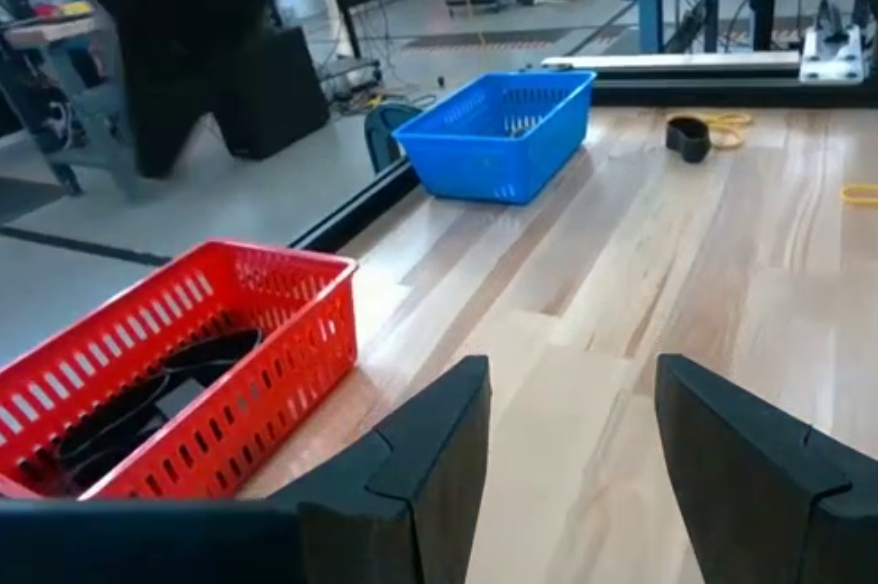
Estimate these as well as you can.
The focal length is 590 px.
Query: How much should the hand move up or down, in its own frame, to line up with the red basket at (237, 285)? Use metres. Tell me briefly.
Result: Move the gripper 0.058 m down.
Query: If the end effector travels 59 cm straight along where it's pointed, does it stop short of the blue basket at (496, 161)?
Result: No.
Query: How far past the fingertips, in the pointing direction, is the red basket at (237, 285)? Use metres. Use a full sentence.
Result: Depth-wise, along the approach, the red basket at (237, 285) lies in front of the fingers by 0.211 m.
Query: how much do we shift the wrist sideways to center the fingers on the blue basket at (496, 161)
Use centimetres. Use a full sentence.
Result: Taken left-right from the claw, the blue basket at (496, 161) is located 3.2 cm left.
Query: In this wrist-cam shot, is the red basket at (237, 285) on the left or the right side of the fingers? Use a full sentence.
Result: With respect to the fingers, the red basket at (237, 285) is located on the left.
